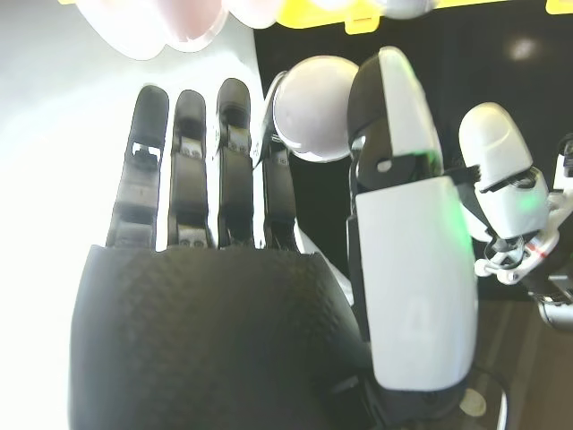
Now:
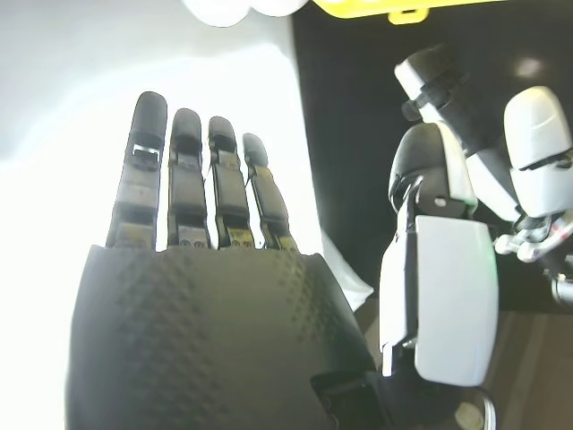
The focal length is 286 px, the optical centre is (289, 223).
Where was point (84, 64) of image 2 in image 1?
[28, 101]
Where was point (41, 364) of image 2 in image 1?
[17, 402]
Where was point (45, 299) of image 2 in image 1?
[13, 340]
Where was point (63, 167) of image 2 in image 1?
[16, 208]
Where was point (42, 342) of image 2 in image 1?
[15, 382]
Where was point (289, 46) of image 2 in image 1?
[253, 57]
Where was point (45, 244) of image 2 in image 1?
[6, 286]
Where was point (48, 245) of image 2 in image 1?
[10, 288]
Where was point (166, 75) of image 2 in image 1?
[119, 102]
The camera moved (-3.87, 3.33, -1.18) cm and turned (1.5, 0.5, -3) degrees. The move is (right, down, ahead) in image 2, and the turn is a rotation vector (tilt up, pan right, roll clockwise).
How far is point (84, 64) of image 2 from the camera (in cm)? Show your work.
Same point in image 1: (28, 101)
Lens distortion: too large to triangulate
Depth by eye ~ 25.3 cm
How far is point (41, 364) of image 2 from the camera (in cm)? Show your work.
Same point in image 1: (17, 402)
Lens distortion: too large to triangulate
Depth by eye ~ 28.9 cm
